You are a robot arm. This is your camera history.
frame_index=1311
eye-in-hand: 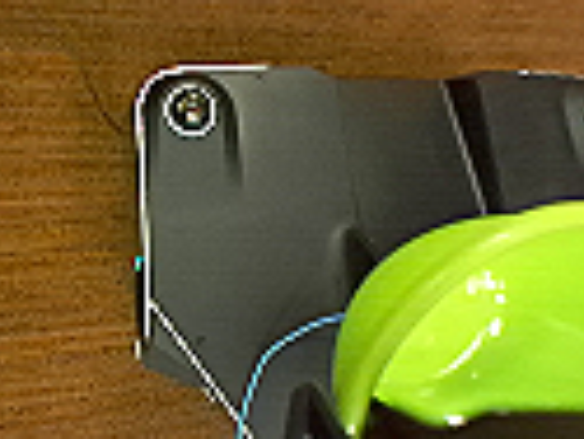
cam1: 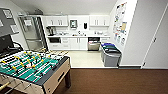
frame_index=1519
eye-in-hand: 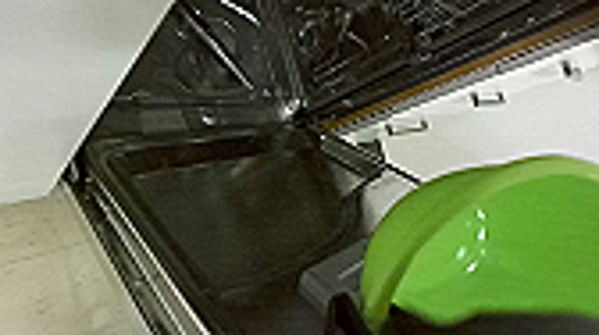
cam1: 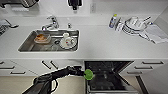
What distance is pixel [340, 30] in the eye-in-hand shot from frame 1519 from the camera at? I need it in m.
0.803 m
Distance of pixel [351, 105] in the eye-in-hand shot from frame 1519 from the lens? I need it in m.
0.820 m
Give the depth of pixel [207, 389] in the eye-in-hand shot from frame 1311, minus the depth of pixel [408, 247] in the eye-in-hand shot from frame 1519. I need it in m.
0.270 m
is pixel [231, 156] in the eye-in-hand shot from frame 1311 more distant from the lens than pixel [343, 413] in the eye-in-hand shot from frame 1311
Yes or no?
Yes
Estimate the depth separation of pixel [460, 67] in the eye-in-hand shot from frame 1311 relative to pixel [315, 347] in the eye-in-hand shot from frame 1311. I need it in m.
0.252 m
